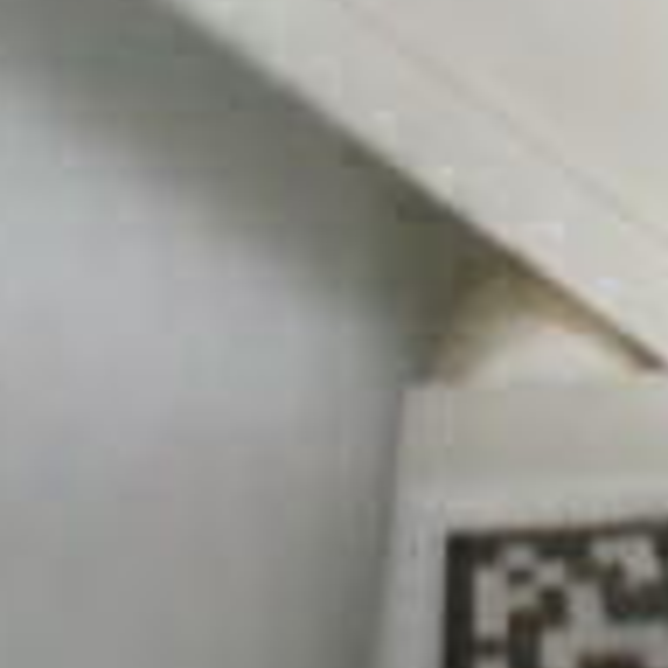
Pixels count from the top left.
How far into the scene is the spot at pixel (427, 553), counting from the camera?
Around 8.9 centimetres.

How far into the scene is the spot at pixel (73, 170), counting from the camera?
Around 14.8 centimetres.

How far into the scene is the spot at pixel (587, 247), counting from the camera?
Around 11.3 centimetres.

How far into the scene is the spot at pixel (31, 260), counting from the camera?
Around 15.0 centimetres.

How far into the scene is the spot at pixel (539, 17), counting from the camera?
Around 11.1 centimetres.

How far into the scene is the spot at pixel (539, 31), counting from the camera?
Around 11.1 centimetres.

